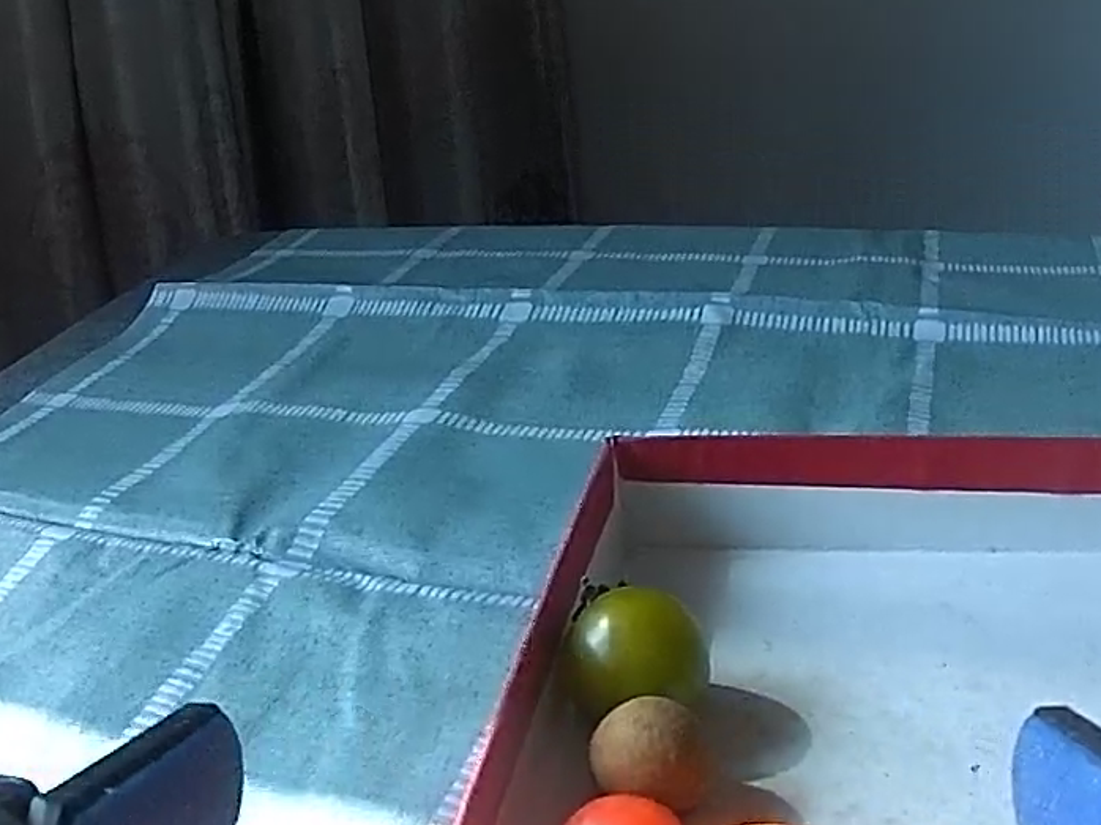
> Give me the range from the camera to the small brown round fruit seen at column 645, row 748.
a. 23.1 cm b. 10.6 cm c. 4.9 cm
a.
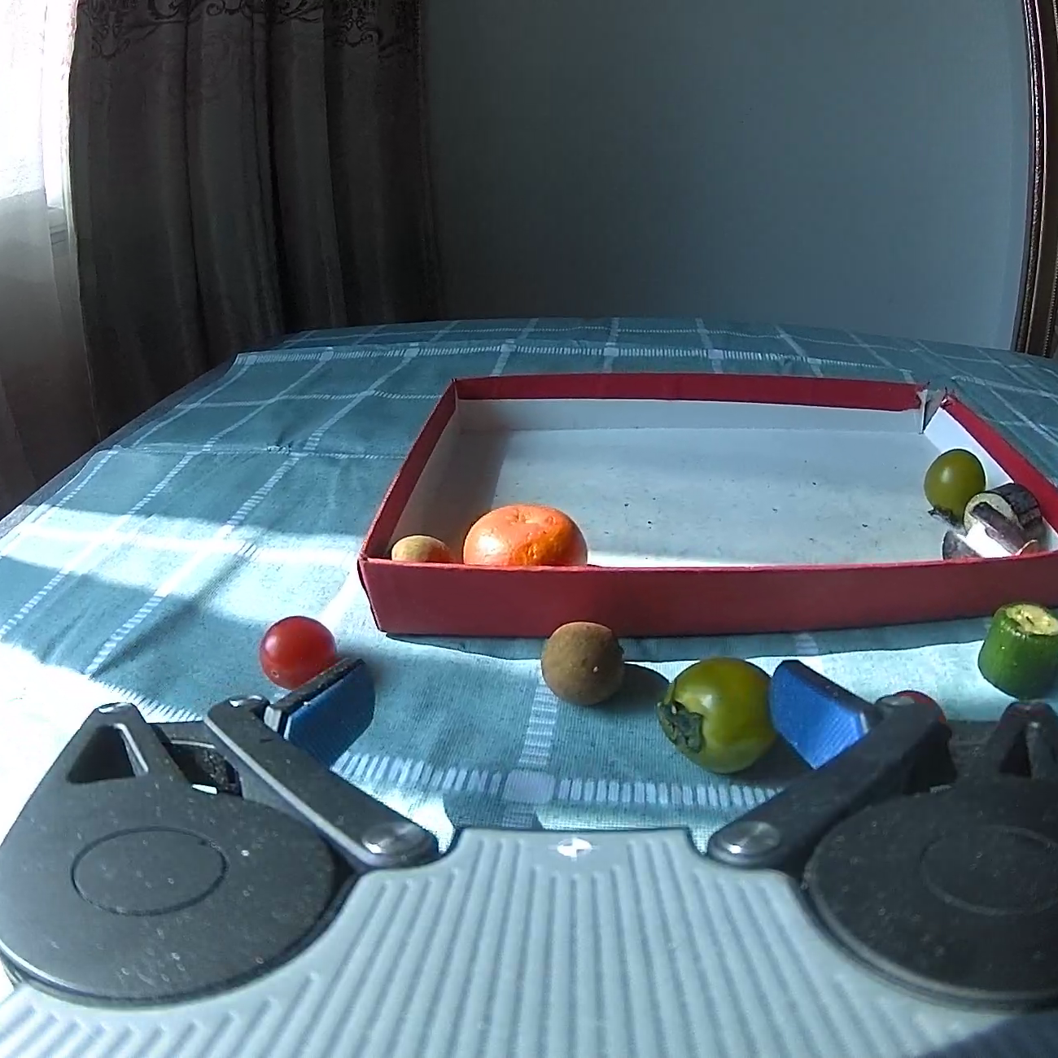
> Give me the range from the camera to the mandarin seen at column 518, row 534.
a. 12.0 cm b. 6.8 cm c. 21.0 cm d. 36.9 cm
c.
